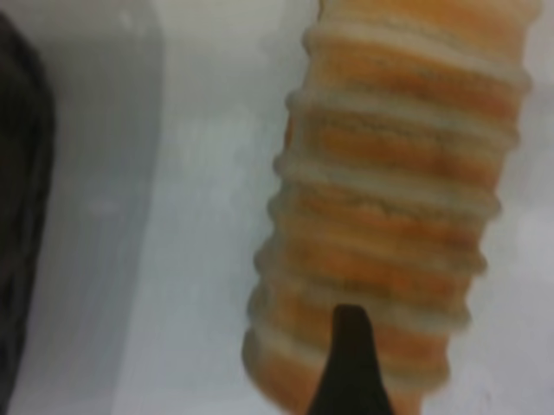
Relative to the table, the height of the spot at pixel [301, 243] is 1.4 in.
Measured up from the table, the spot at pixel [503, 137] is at 1.1 in.
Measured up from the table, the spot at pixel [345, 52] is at 1.3 in.
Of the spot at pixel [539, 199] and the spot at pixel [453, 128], the spot at pixel [539, 199] is lower.
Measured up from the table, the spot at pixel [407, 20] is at 1.4 in.
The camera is 7.1 in above the table.
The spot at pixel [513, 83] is 1.0 in above the table.
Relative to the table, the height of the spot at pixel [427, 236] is 1.5 in.
